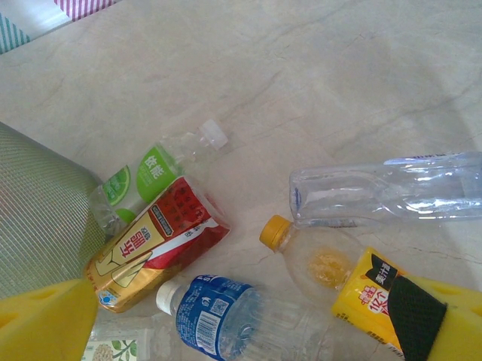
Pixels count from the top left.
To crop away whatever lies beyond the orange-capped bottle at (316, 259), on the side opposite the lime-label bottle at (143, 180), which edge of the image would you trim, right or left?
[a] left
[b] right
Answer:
b
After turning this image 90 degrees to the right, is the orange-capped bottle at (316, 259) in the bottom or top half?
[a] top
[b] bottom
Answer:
b
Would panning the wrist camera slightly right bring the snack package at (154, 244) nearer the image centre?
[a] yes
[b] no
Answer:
b
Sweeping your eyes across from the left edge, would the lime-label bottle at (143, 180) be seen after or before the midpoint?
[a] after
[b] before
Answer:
b
